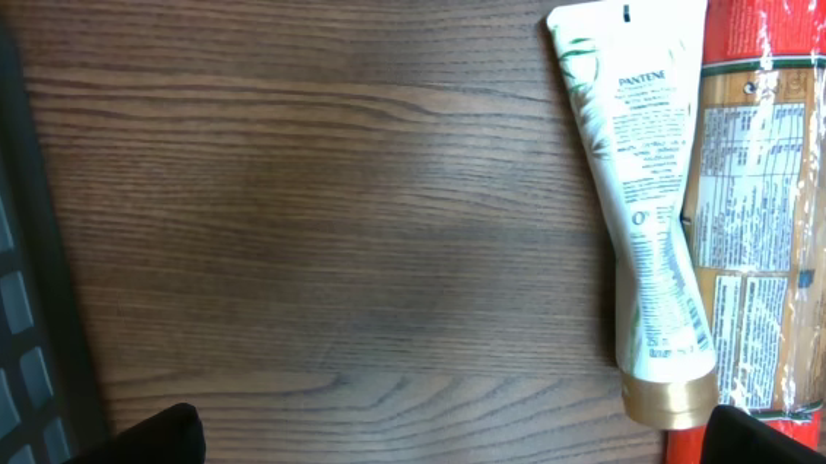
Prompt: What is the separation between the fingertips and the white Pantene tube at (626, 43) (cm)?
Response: about 21 centimetres

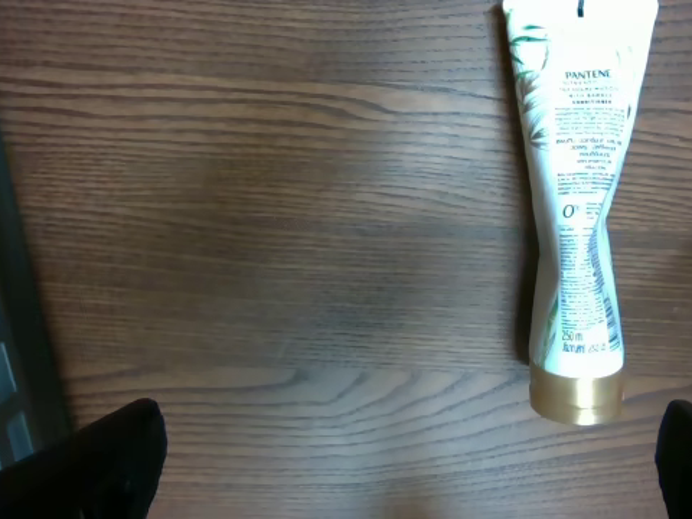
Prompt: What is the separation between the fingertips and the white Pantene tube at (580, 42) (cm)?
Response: about 20 centimetres

